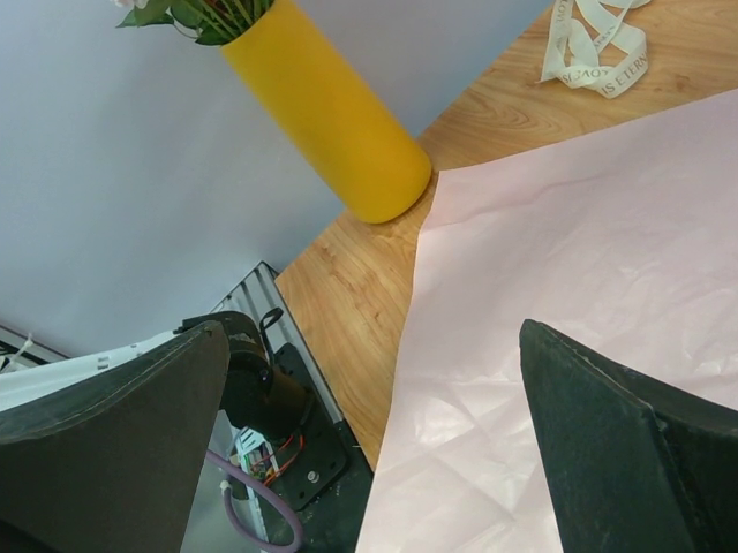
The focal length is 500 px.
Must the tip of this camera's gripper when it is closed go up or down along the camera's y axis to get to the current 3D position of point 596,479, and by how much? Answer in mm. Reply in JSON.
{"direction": "down", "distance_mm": 23}

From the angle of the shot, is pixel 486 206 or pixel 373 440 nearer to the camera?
pixel 373 440

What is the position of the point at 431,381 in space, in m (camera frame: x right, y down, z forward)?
(0.056, 0.093, 0.437)

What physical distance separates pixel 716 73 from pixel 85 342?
0.838 meters

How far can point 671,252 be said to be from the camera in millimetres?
377

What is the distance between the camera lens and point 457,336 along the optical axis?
446 mm

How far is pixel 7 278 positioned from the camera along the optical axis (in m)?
0.640

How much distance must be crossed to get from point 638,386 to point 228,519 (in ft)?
1.640

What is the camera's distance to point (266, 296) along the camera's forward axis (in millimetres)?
712

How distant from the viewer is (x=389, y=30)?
2.174ft

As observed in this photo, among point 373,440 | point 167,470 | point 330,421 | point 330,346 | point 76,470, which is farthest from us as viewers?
point 330,346

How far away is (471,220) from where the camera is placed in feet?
1.664

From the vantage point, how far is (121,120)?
609 millimetres

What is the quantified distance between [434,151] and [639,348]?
0.393 m

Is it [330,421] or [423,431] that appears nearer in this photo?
[423,431]

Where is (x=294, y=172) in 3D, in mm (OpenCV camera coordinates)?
(-109, -153, 728)

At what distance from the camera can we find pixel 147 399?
9.8 centimetres

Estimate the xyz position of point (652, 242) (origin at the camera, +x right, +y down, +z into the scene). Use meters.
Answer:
(0.227, -0.027, 0.392)

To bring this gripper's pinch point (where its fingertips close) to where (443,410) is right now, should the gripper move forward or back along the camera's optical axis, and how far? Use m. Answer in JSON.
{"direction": "forward", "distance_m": 0.268}

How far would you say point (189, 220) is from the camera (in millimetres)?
702

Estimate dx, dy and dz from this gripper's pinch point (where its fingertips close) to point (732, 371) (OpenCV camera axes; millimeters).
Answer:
(236, 44, 160)

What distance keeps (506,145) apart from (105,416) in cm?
56.2

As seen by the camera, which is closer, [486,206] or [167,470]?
[167,470]

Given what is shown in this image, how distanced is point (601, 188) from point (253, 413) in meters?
0.383

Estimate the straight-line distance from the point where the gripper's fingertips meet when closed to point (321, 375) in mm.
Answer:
411

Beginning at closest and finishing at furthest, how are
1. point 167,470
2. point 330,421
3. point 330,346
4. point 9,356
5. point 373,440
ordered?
point 167,470
point 373,440
point 330,421
point 330,346
point 9,356
